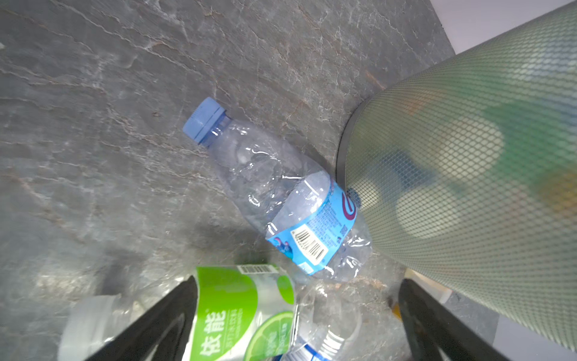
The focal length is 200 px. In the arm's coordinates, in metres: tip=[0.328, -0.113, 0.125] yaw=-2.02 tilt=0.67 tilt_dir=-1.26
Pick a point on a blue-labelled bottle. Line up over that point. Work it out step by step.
Blue-labelled bottle: at (285, 193)
Where the gripper would land: (229, 232)
Error right in the image: about 0.031 m
Error up in the image: about 0.037 m
Image right, in the arm's axes = (cos(yaw), sin(yaw)) = (cos(-2.02), sin(-2.02)) = (-0.434, -0.901)
Image up, in the arm's axes = (-sin(yaw), cos(yaw)) = (0.901, -0.434)
Move = error right * image right + error up * image up = 0.031 * (-0.434, -0.901) + 0.037 * (0.901, -0.434) = (0.020, -0.044) m
Target = tip + move = (0.328, -0.113) + (0.020, -0.044) = (0.348, -0.157) m
Distance to move = sqrt(0.020^2 + (-0.044)^2) = 0.048 m
Lined up before moving (within 0.02 m)? 0.048 >= 0.02, so no
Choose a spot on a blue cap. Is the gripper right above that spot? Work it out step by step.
Blue cap: at (209, 112)
Where the gripper would land: (229, 232)
Error right in the image: about -0.023 m
Error up in the image: about 0.092 m
Image right, in the arm's axes = (cos(yaw), sin(yaw)) = (cos(-2.02), sin(-2.02)) = (-0.434, -0.901)
Image up, in the arm's axes = (-sin(yaw), cos(yaw)) = (0.901, -0.434)
Move = error right * image right + error up * image up = -0.023 * (-0.434, -0.901) + 0.092 * (0.901, -0.434) = (0.093, -0.019) m
Target = tip + move = (0.328, -0.113) + (0.093, -0.019) = (0.421, -0.132) m
Distance to move = sqrt(0.093^2 + (-0.019)^2) = 0.095 m
Lined up (within 0.02 m)? 0.095 >= 0.02, so no
